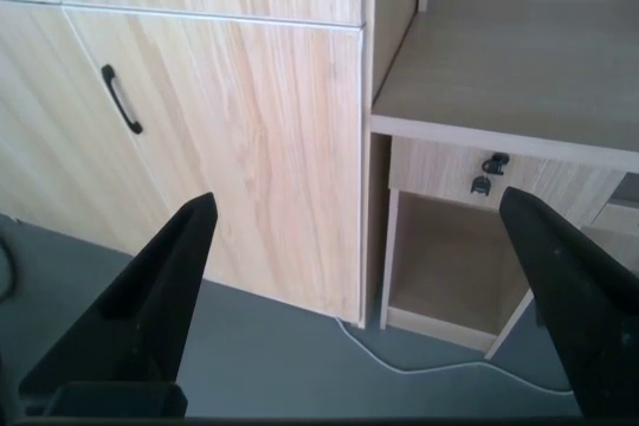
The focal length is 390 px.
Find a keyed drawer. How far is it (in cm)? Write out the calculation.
Pixel: (437, 167)
Endpoints: (390, 164), (607, 199)
Size in the image = √((607 − 390)² + (199 − 164)²) = 220 px
Actual size ≈ 28.1 cm
Depth = focal length × actual size / size in the image = 390 × 28.1 / 220 = 49.8 cm
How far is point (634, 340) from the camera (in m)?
0.076
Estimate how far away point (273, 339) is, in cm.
98.5
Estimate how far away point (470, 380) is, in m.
0.915
